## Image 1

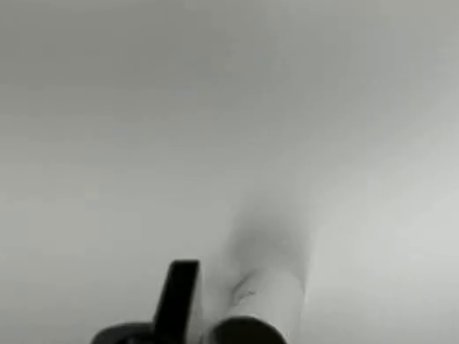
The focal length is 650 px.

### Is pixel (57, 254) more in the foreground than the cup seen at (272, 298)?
no

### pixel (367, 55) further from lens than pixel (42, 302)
no

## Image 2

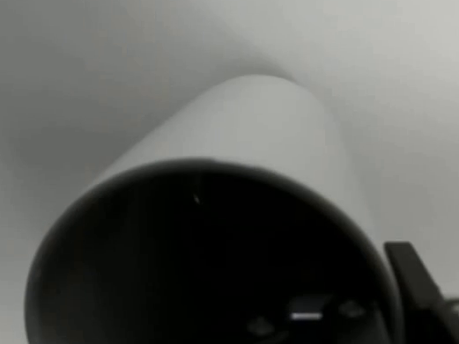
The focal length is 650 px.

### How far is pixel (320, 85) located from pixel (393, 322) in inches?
5.7

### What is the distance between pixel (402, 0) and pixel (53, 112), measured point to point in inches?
5.8

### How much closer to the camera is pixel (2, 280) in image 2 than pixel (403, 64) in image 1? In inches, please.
12.5

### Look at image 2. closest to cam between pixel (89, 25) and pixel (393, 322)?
pixel (393, 322)

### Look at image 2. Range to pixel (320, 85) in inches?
10.5

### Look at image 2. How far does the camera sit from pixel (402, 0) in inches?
10.0

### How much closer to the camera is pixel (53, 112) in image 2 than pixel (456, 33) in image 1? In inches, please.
12.7

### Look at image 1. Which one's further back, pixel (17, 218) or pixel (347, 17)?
pixel (17, 218)

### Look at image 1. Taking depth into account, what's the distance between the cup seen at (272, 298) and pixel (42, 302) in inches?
12.7

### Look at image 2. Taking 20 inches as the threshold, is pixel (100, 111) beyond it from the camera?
no

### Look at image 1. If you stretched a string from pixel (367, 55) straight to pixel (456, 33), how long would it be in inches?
3.3

